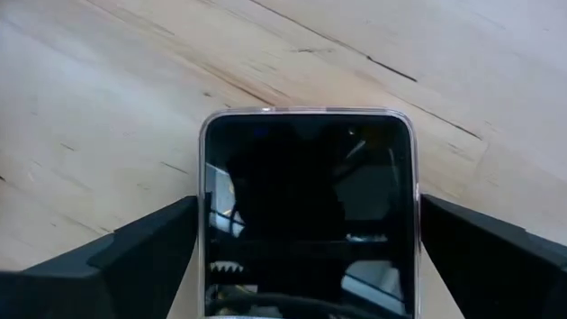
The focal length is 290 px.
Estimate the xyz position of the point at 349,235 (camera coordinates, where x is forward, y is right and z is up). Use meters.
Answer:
(0.092, 0.021, -0.024)

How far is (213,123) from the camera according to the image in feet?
0.317

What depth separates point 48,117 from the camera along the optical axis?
0.381ft

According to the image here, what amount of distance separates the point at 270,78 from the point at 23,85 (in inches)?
3.94

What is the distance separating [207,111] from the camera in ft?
0.367

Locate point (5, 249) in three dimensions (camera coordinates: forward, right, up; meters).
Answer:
(0.121, -0.117, -0.038)

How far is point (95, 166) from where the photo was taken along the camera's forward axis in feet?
0.381

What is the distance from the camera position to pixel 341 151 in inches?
3.70

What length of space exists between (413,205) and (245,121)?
6.1 centimetres

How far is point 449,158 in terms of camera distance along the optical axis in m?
0.105

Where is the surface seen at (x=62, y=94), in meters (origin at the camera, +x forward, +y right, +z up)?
(0.115, -0.089, 0.026)

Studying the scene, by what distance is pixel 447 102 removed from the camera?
10.4 cm

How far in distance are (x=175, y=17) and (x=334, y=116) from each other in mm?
72

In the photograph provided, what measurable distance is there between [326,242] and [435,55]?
0.076 meters

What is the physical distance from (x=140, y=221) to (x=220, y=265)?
0.029 m

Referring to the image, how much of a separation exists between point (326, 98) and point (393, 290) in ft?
0.225

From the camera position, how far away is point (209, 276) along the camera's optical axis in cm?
9.4

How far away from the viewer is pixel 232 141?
0.096m
